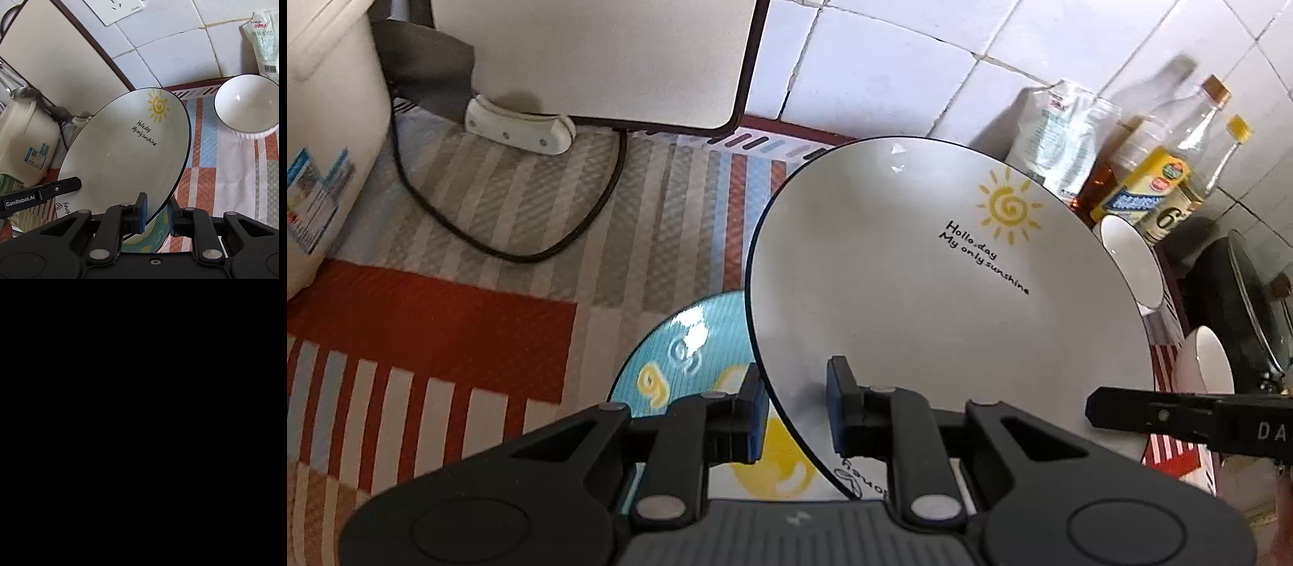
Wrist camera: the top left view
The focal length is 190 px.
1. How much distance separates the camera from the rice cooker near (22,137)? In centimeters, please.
48.3 cm
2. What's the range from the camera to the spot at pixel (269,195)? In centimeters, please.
22.3 cm
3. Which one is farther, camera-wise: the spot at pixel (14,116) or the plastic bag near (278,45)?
the spot at pixel (14,116)
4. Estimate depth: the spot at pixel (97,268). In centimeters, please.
4.8 cm
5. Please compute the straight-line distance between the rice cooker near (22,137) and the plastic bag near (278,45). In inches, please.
25.5 in
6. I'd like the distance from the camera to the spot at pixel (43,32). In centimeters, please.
32.6 cm
